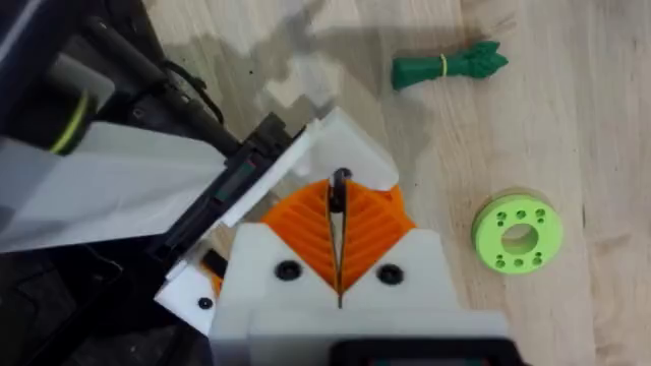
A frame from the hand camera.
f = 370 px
3D distance between the point at 390,323 and the vegetable at 448,65 - 290 millimetres
3D distance between the point at 516,322 and the point at 603,200 - 173 millimetres
3D distance between the point at 210,318 and the point at 279,267 - 153 millimetres
3D distance between the point at 289,157 and the point at 200,277 - 108 millimetres
the point at 279,267 depth - 125 millimetres
depth order the point at 200,277 vs the vegetable at 448,65 - farther - The vegetable at 448,65
closest between the point at 289,157 and the point at 603,200 - The point at 289,157
viewer distance to the point at 390,323 - 101 millimetres
